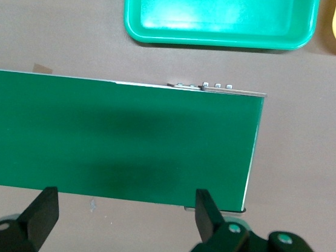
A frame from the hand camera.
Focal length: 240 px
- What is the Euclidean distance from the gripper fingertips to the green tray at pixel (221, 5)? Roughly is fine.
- roughly 11 in
